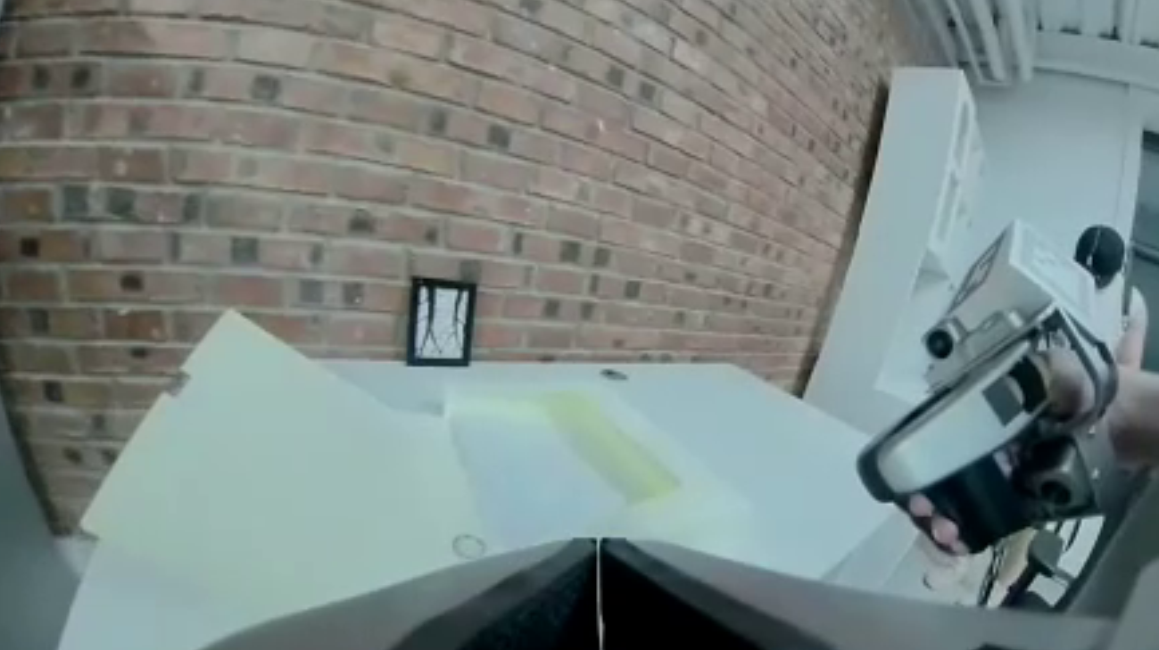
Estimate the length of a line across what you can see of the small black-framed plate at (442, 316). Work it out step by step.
Physical span ≈ 11.0 cm
Edges: (407, 320), (471, 324)
Span in the image = √((471 - 407)² + (324 - 320)²) = 64 px
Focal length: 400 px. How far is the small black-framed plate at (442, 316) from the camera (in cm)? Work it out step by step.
Depth = focal length · physical span / span in the image = 400 · 11.0 / 64 = 68.8 cm
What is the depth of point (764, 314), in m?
1.235
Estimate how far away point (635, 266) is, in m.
0.886
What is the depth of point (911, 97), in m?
1.088
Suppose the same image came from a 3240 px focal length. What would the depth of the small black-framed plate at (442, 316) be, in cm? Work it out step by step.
Depth = focal length · physical span / span in the image = 3240 · 11.0 / 64 = 556.9 cm
